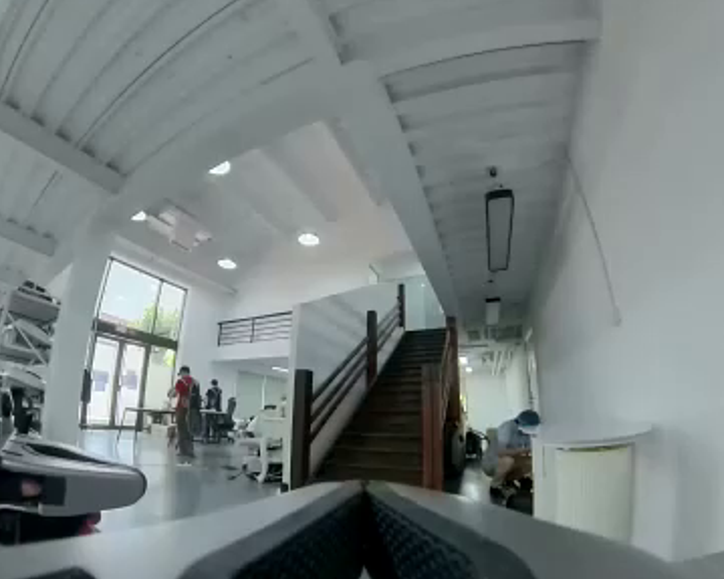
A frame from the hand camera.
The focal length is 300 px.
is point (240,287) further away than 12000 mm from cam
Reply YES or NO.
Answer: NO
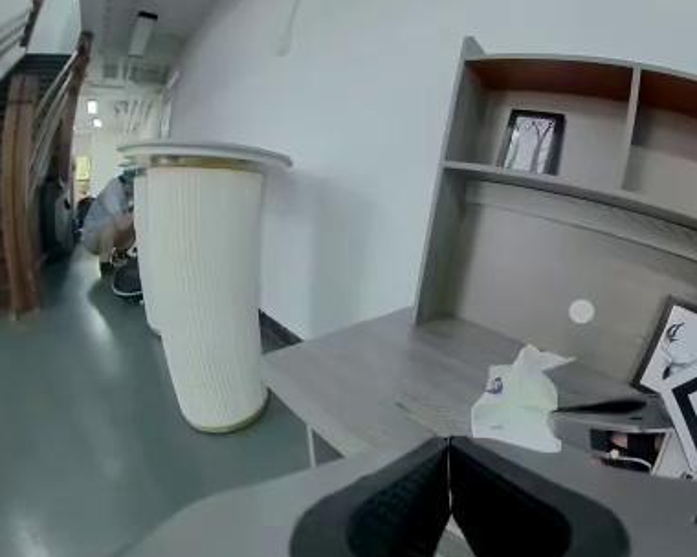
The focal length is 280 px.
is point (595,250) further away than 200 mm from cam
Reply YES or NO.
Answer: YES
